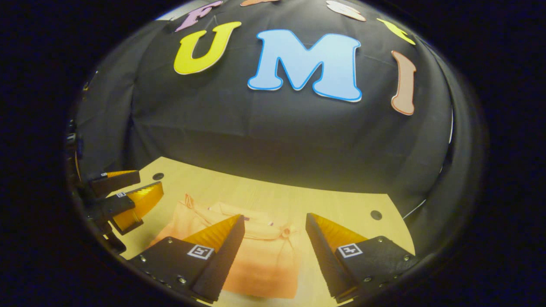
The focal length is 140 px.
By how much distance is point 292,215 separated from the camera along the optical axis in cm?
36.6

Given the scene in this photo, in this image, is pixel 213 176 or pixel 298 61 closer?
pixel 298 61

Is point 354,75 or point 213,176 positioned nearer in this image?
point 354,75

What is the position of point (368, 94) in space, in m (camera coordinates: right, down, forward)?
(0.305, -0.219, 0.330)

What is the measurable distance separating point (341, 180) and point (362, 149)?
15.5 centimetres

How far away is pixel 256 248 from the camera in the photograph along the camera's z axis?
0.247m

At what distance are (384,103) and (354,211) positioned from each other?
432 millimetres

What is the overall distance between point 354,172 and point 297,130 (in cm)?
28.2

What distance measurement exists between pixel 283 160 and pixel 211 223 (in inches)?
12.60

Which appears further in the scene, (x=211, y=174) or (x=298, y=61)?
(x=211, y=174)

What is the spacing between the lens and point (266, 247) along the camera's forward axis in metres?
0.252

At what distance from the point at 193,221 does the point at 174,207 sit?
93mm

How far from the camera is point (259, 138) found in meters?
0.451

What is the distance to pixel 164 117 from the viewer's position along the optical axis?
1.541 feet

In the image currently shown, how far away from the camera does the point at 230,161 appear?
1.657ft

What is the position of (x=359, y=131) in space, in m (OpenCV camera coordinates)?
(0.283, -0.083, 0.390)

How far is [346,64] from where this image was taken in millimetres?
303

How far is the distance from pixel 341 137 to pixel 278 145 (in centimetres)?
20.9

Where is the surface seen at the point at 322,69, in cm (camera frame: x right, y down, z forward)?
(14.7, -29.1, 32.7)

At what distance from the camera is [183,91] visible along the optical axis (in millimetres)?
418

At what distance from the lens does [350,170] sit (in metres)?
0.451
